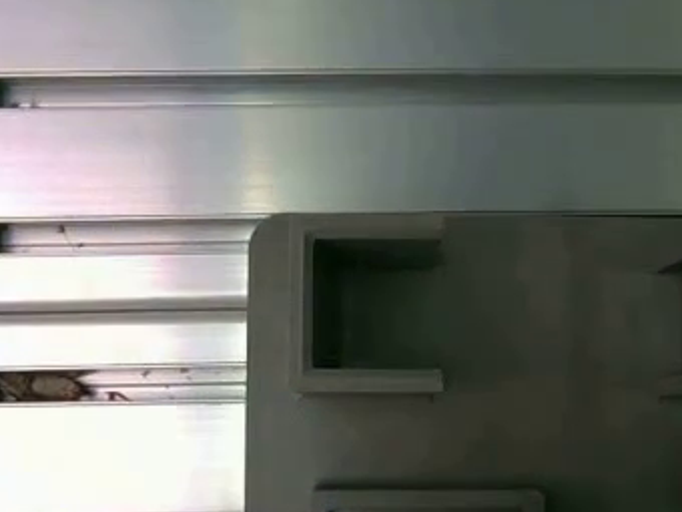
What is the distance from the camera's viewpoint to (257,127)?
8.79 inches

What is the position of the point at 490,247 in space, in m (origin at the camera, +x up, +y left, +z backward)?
(0.002, -0.040, -0.211)

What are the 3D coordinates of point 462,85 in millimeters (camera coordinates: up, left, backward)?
(47, -34, -224)

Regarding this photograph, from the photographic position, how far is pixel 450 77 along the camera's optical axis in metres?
0.224

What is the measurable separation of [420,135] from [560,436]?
0.090 meters

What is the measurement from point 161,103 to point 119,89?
12 mm

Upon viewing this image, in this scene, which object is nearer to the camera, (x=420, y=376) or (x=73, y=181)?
(x=420, y=376)

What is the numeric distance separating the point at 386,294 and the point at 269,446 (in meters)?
0.050

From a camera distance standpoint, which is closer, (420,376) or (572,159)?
(420,376)

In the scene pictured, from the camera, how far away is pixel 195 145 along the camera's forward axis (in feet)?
0.733

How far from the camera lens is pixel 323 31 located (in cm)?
22.8

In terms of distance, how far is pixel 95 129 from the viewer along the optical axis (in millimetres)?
225

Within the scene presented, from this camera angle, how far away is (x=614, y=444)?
0.655 feet

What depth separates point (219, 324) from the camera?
21.5 cm

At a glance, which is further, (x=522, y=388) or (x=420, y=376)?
(x=522, y=388)

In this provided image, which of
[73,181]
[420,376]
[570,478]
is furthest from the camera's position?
[73,181]

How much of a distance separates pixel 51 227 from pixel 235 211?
0.165ft

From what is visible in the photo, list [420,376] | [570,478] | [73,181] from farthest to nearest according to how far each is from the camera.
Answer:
[73,181] > [570,478] > [420,376]

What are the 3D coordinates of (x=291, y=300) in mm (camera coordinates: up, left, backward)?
(-10, 10, -171)

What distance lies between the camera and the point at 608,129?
0.721ft

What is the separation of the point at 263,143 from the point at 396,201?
0.129 ft

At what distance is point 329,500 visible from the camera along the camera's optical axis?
0.620ft
